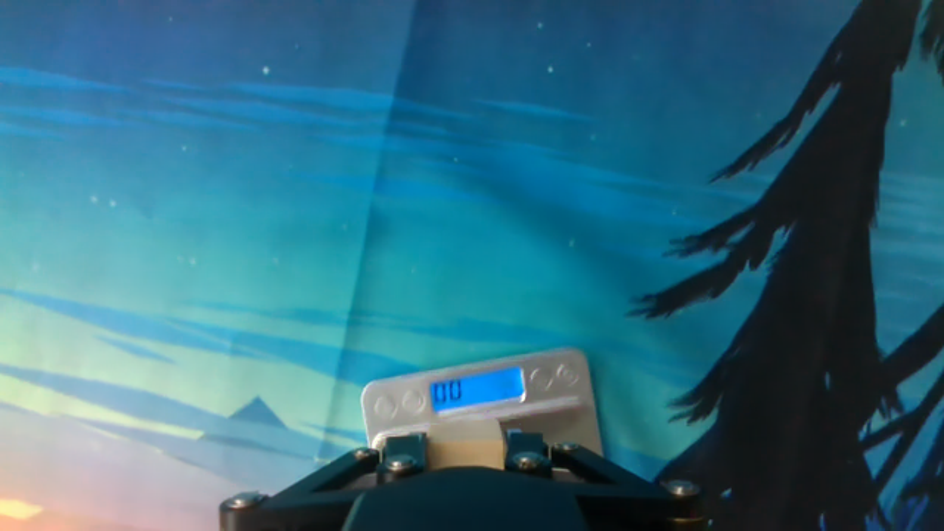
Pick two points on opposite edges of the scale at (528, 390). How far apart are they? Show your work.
Real span: about 10.6 cm
Opposite edges: (362, 396), (593, 401)
Apparent span = sqrt((593 - 362)^2 + (401 - 396)^2) = 231 px
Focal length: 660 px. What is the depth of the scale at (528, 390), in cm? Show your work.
Distance = focal length * real span / apparent span = 660 * 10.6 / 231 = 30.3 cm
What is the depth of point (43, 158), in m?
0.297
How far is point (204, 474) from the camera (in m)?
0.307
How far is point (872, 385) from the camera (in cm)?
32.8
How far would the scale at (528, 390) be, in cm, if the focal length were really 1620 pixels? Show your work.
Distance = focal length * real span / apparent span = 1620 * 10.6 / 231 = 74.3 cm
